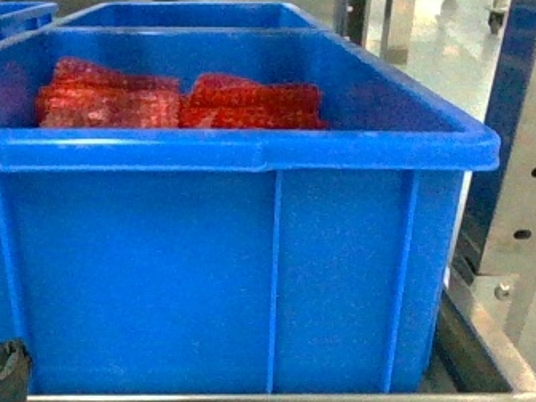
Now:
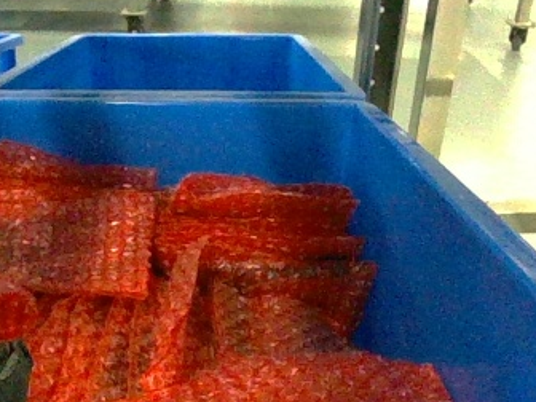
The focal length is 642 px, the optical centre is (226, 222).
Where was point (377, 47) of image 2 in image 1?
[350, 8]
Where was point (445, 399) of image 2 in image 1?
hidden
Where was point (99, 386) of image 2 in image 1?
hidden
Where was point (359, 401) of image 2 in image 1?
hidden
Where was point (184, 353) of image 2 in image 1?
hidden
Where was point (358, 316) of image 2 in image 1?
hidden
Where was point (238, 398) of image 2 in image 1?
hidden
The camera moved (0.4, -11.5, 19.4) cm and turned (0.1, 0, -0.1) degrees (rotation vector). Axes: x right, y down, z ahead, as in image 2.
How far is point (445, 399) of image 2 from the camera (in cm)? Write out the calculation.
Match in image 1: hidden, so can't triangulate
Depth by eye ≈ 28.8 cm
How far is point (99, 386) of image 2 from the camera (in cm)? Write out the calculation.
Match in image 1: hidden, so can't triangulate
Depth by eye ≈ 31.6 cm
